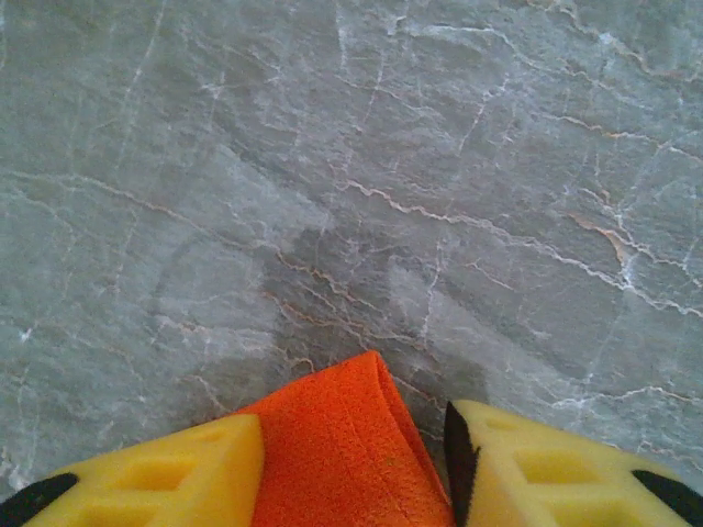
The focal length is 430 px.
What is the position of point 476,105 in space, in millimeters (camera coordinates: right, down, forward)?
(30, -37, 99)

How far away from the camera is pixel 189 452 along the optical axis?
0.236 ft

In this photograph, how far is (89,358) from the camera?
9.4 centimetres

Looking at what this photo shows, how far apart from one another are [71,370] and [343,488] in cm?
6.4

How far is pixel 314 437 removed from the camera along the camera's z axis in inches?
3.40

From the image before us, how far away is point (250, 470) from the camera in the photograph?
0.082 m

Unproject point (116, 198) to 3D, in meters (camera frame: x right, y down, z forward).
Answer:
(-0.051, -0.015, 0.095)

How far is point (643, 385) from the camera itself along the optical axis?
0.100 meters

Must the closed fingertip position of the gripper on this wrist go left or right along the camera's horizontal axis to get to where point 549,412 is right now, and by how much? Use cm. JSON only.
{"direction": "right", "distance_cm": 4.6}

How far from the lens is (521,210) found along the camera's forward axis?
0.326 ft

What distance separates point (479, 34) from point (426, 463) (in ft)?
0.315

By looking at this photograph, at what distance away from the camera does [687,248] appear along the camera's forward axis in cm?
10.1

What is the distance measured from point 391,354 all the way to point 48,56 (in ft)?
0.332

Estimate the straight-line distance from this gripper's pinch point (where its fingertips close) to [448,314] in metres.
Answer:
0.032

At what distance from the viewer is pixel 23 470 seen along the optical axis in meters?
0.093

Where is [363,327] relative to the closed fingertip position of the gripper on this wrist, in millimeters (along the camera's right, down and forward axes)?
(3, -21, 3)

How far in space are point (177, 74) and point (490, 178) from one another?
0.245ft

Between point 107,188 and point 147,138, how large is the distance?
0.014 meters

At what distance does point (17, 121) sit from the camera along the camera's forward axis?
0.310 feet

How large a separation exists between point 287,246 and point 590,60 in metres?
0.084

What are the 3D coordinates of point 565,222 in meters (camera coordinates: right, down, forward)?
(0.051, -0.010, 0.100)
